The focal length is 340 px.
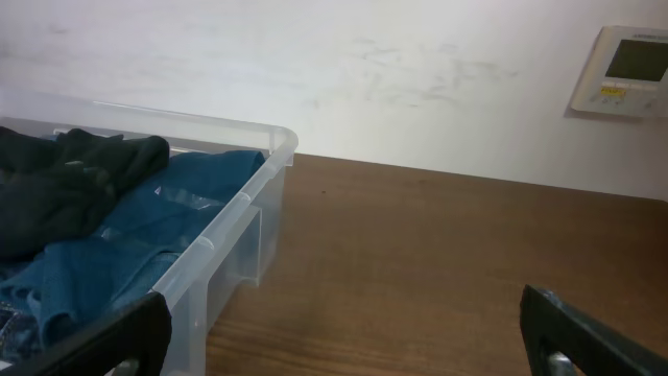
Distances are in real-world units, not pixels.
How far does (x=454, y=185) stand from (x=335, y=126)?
0.769ft

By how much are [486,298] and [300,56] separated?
0.450m

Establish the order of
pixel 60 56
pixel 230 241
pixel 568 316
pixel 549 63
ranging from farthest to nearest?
pixel 60 56, pixel 549 63, pixel 230 241, pixel 568 316

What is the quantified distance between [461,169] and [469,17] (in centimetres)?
25.8

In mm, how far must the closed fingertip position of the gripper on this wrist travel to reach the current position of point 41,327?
165

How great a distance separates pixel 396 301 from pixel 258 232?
15.5cm

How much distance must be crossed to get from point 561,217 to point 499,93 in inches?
8.76

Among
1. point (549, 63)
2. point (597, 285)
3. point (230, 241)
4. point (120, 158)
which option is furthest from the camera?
point (549, 63)

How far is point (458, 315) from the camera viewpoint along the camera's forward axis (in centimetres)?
33.0

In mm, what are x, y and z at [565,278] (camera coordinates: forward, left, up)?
(398, -278, -109)

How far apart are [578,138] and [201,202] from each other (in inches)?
24.64

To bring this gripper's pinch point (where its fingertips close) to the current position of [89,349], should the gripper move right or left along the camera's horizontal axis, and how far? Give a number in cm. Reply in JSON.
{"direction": "left", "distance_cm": 4.6}

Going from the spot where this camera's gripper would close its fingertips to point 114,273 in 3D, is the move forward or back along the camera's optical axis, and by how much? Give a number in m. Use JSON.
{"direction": "forward", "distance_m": 0.118}

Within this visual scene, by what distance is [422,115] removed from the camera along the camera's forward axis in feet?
1.943

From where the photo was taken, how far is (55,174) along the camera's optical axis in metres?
0.245

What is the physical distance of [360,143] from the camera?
62.7cm

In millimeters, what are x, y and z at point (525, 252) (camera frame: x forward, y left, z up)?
(435, -252, -85)

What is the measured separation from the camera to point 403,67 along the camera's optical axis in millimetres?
558

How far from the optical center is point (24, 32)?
593 mm

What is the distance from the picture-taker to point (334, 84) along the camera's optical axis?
58.1cm

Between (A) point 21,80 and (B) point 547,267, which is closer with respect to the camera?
(B) point 547,267

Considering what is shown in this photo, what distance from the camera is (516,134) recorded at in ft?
1.943

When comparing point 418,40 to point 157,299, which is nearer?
point 157,299

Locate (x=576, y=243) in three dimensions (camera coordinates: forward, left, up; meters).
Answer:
(0.467, -0.342, -0.079)

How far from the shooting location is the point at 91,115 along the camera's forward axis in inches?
14.40

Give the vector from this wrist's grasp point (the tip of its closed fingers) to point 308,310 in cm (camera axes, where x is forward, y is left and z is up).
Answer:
(22.4, 2.1, -8.2)
